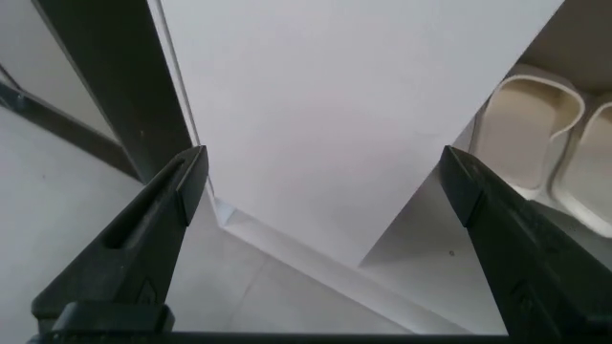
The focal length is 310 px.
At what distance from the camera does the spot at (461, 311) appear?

47.0 cm from the camera.

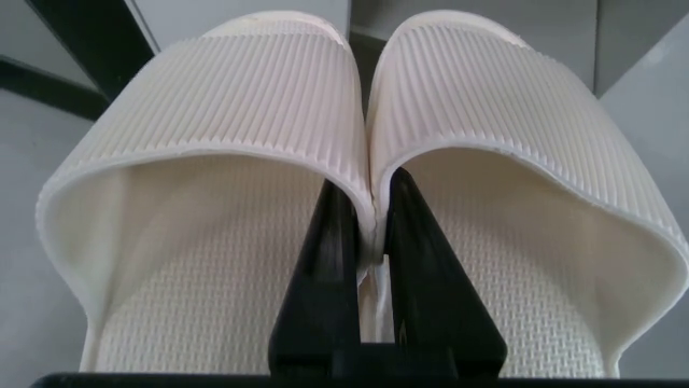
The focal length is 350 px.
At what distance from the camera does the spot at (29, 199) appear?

69.8 cm from the camera.

